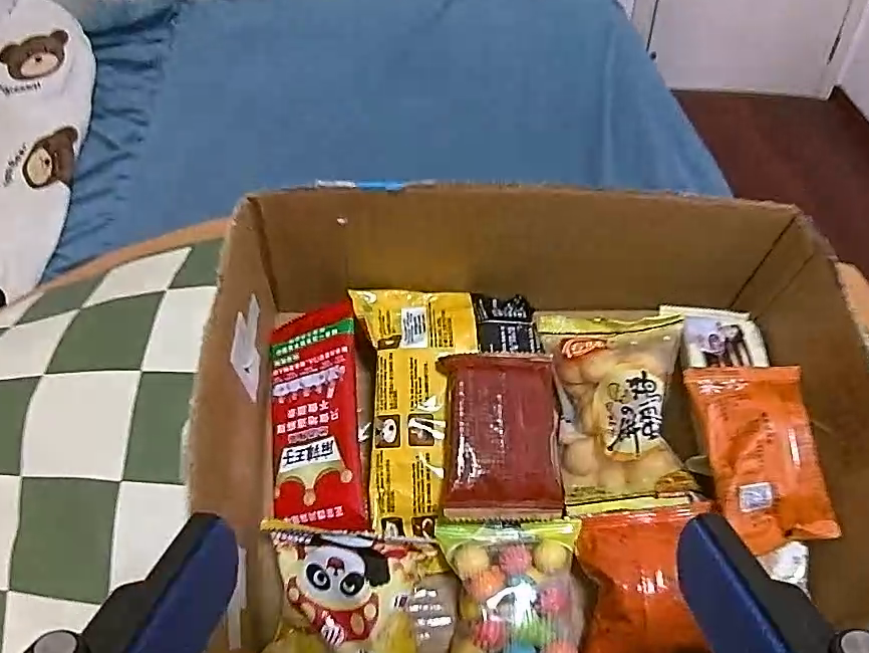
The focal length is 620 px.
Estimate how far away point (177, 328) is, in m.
0.377
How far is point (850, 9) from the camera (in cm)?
159.8
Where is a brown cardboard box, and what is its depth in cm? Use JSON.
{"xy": [591, 251], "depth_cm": 35.4}
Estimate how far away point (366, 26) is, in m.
1.226
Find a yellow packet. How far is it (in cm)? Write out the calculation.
Position in the image: (401, 319)
Edge pixels: (360, 319), (476, 322)
Apparent span = √((476 − 360)² + (322 − 319)²) = 116 px
Real span ≈ 6.5 cm
Depth = focal length × real span / apparent span = 620 × 6.5 / 116 = 34.7 cm
